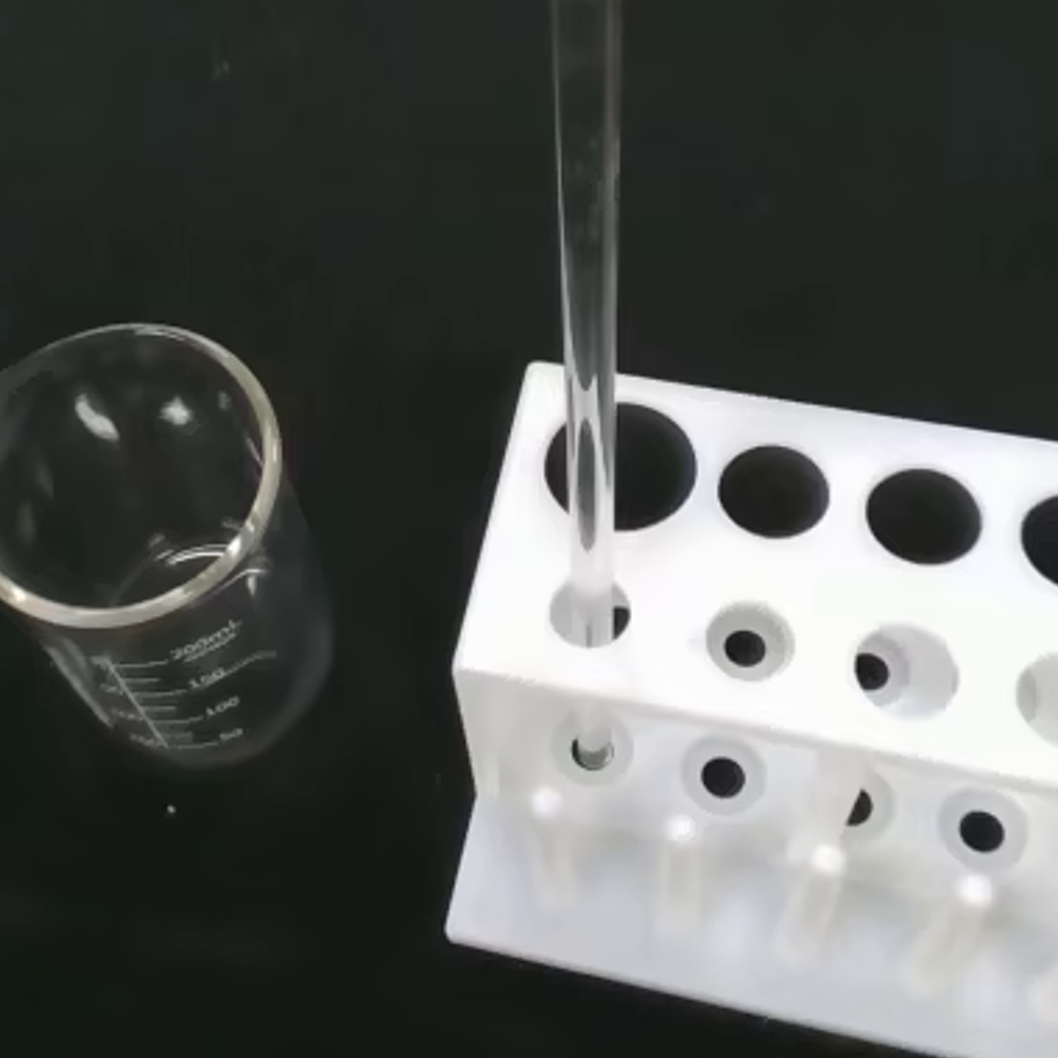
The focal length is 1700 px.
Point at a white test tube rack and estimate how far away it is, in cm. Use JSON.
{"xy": [911, 716], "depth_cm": 31.1}
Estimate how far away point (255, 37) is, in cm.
52.4
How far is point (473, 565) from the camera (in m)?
0.429
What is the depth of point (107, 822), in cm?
40.5
